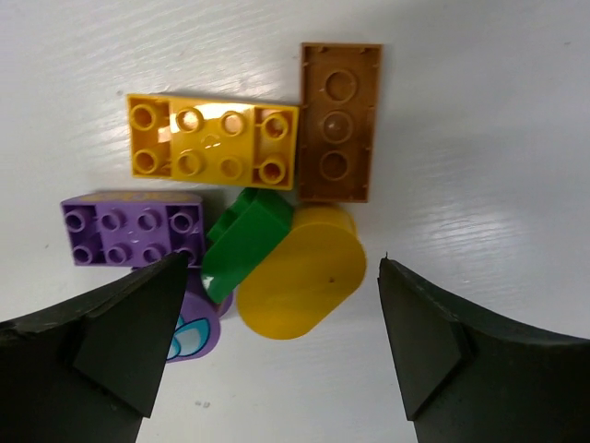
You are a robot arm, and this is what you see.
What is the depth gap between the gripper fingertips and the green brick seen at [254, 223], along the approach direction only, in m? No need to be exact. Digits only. 0.01
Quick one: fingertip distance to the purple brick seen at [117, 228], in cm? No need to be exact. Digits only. 7
